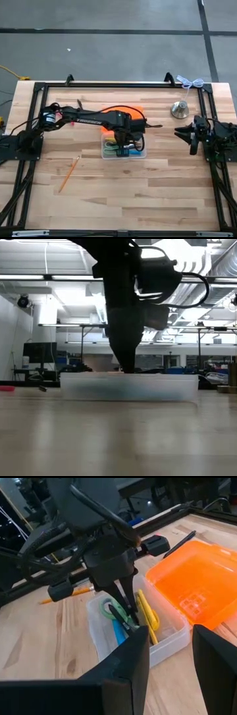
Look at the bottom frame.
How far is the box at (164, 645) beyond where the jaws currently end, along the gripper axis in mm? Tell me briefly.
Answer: Around 139 mm forward.
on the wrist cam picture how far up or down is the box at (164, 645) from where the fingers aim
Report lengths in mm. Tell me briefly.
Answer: Estimate: 99 mm down.
